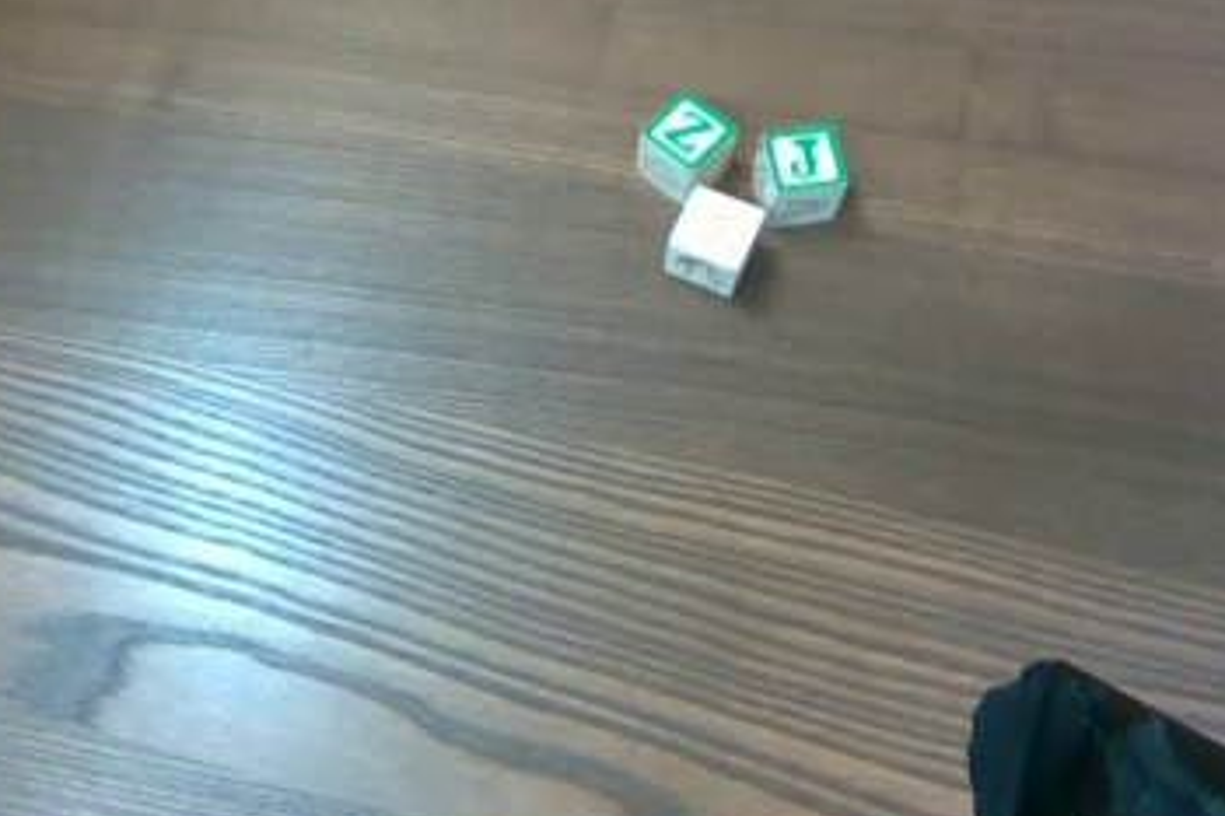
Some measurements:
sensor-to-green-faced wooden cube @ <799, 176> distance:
0.46 m
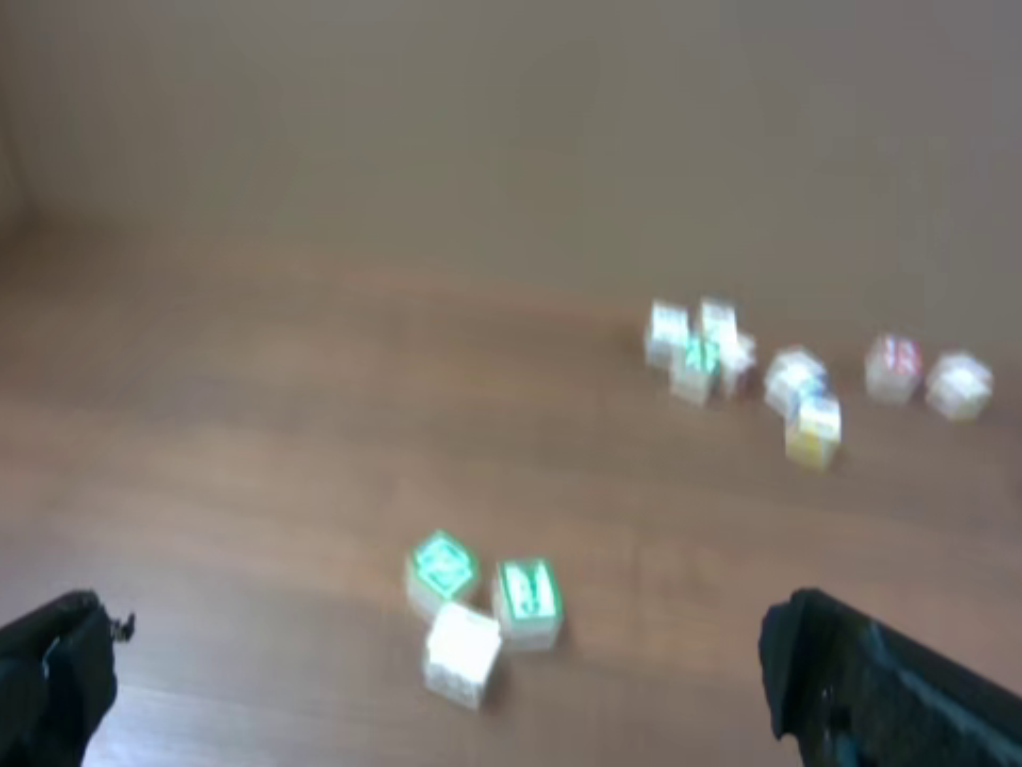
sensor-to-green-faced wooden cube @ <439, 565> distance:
0.38 m
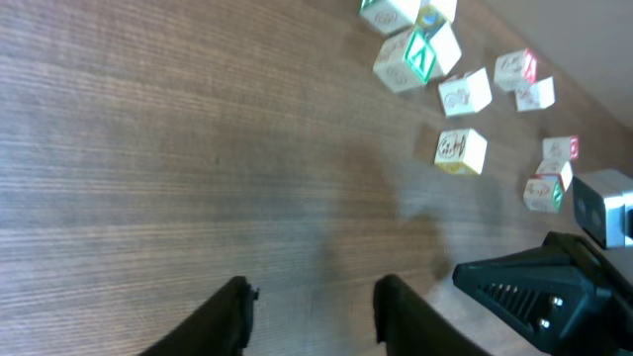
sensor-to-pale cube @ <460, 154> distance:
0.27 m
